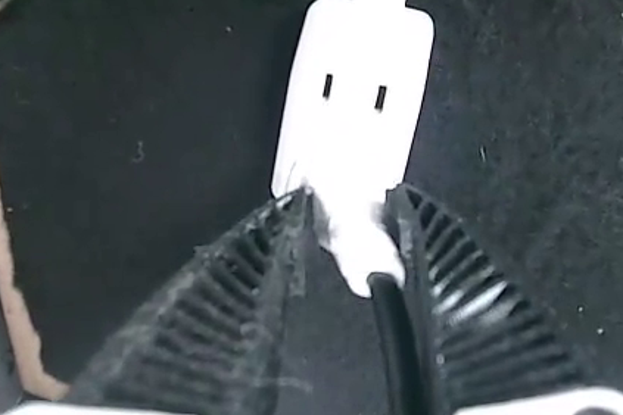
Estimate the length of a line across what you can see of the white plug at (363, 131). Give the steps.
Real size ≈ 2.8 cm
Opposite edges: (283, 122), (413, 138)
Size in pixels = √((413 - 283)² + (138 - 122)²) = 131 px
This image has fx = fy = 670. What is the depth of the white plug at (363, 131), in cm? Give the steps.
Depth = focal length × real size / size in pixels = 670 × 2.8 / 131 = 14.3 cm
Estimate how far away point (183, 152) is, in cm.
15.7
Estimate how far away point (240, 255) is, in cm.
10.6
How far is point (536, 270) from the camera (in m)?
0.173
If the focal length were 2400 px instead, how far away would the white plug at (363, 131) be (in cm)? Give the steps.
Depth = focal length × real size / size in pixels = 2400 × 2.8 / 131 = 51.3 cm
